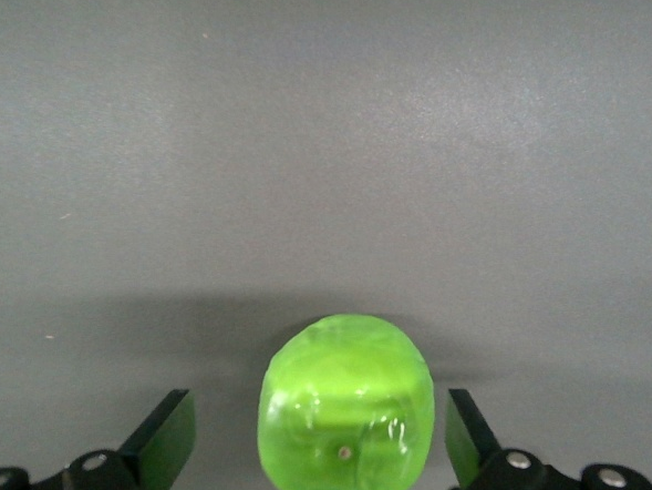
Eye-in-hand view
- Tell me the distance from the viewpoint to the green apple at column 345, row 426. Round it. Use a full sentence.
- The green apple at column 345, row 426 is at a depth of 14 centimetres.
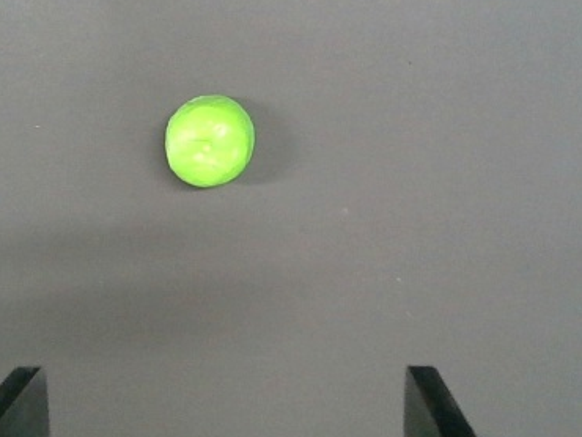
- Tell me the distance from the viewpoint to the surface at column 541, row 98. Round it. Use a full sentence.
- The surface at column 541, row 98 is at a depth of 56 centimetres.
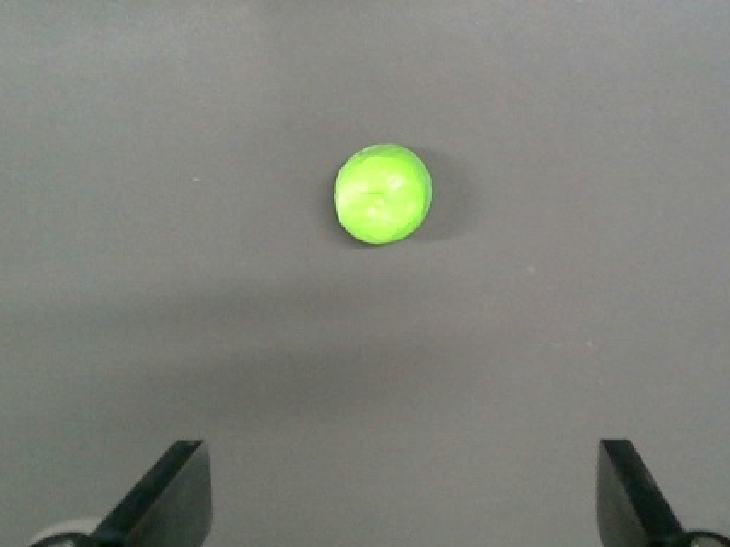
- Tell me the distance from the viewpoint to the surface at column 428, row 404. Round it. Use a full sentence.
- The surface at column 428, row 404 is at a depth of 60 centimetres.
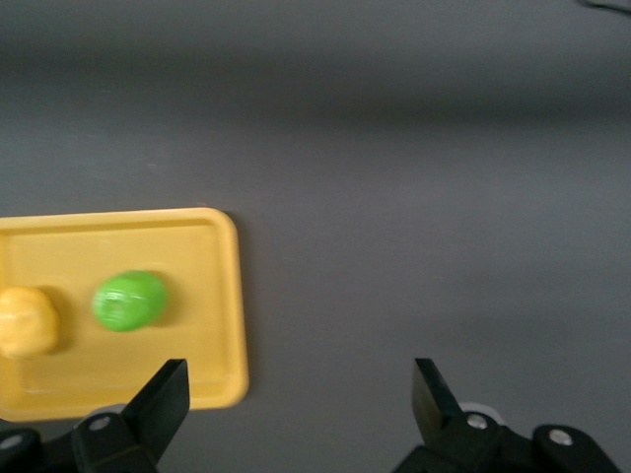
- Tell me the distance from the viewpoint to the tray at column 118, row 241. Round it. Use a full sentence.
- The tray at column 118, row 241 is at a depth of 50 centimetres.
